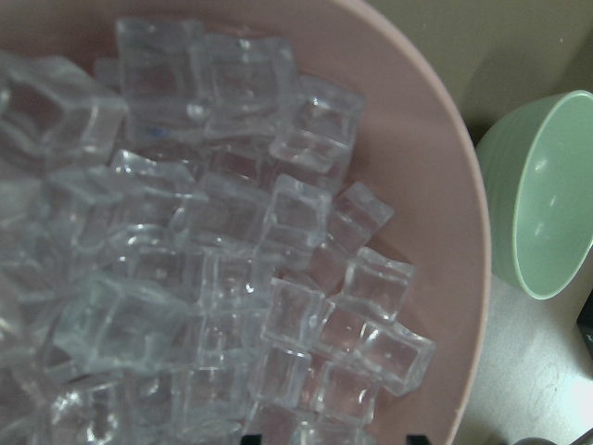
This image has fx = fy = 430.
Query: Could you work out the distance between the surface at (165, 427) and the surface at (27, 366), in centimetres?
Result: 5.2
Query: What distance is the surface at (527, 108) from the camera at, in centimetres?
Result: 25.9
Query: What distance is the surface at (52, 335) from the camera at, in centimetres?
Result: 11.0
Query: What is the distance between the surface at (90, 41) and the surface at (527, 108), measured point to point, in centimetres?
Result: 24.9
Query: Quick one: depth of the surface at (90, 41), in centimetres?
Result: 9.8
